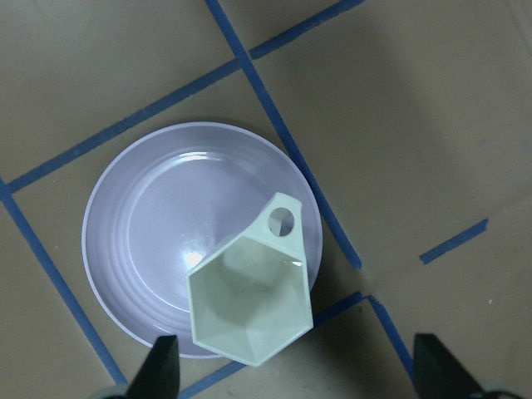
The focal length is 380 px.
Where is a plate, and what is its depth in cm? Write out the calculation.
Position in the image: (189, 184)
Endpoints: (100, 304), (292, 163)
Size in pixels = √((292 − 100)² + (304 − 163)²) = 238 px
Physical size ≈ 19.7 cm
Distance = focal length × physical size / size in pixels = 380 × 19.7 / 238 = 31.5 cm
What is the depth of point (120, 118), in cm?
33.4
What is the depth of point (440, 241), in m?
0.360
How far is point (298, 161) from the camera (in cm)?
34.7
